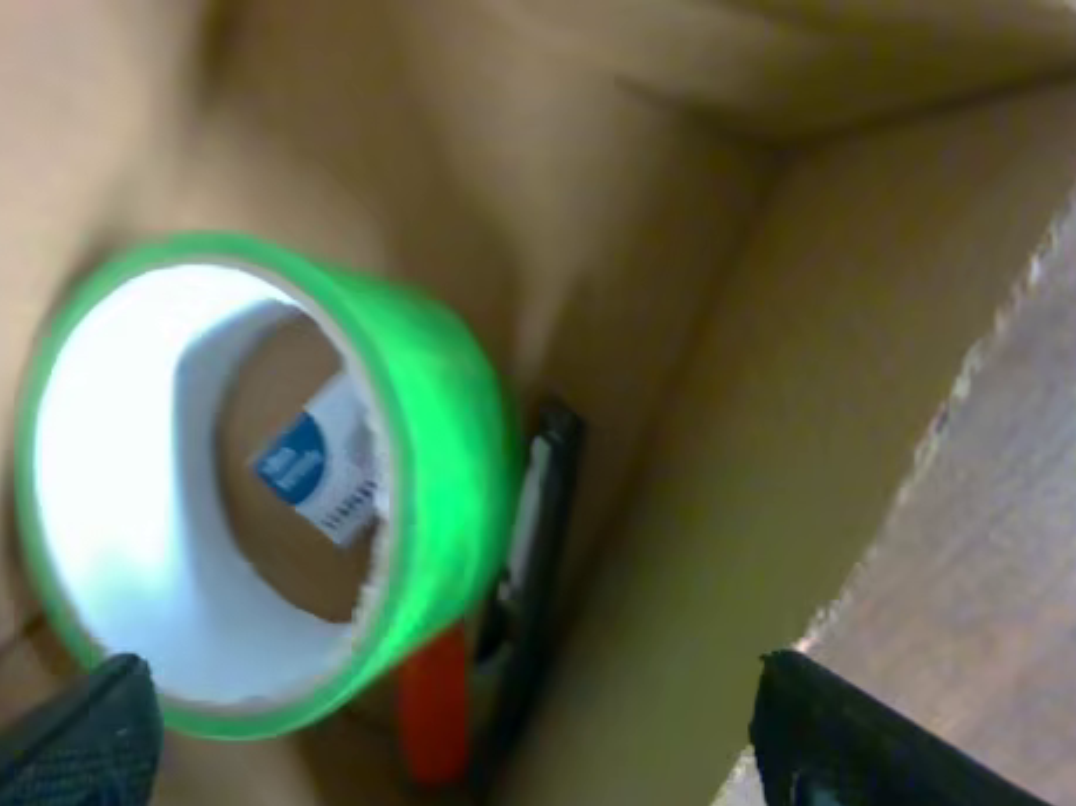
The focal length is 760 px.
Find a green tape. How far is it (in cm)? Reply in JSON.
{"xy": [118, 575], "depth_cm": 15.7}
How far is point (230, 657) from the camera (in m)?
0.158
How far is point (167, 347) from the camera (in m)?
0.163
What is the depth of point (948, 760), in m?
0.066
